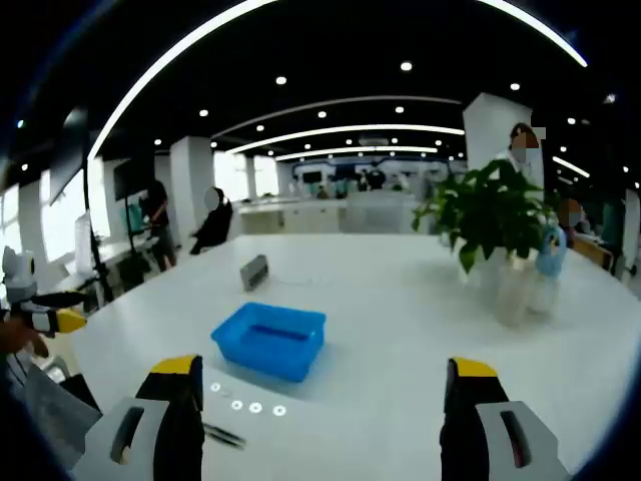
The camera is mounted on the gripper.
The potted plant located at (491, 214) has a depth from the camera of 34.6 cm.
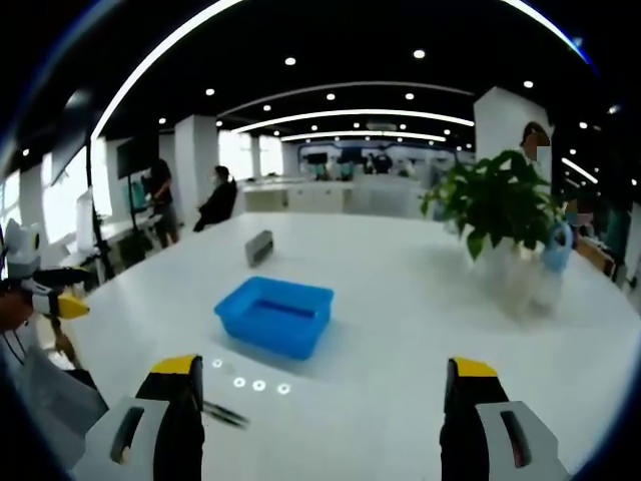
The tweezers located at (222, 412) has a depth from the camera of 18.6 cm.
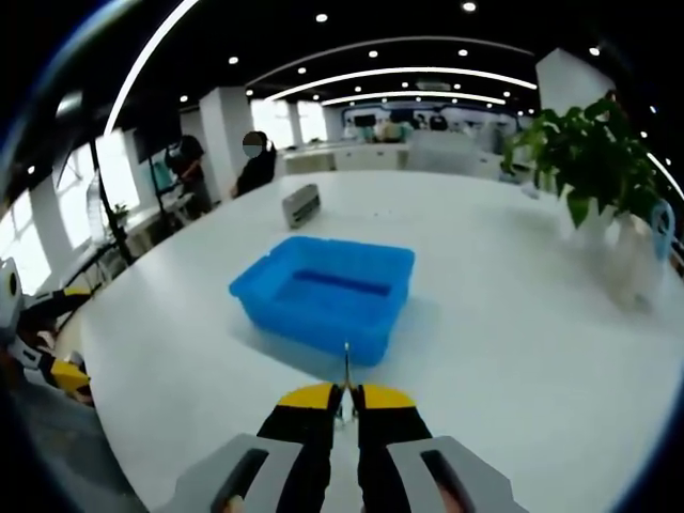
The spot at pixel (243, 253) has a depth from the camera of 40.3 cm.
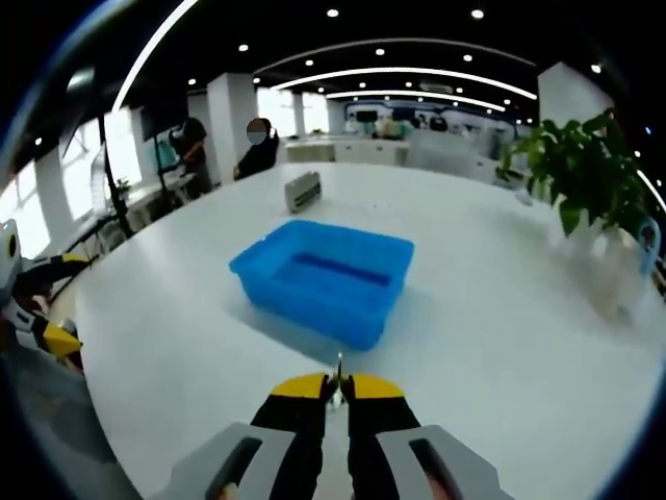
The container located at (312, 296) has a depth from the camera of 17.6 cm.
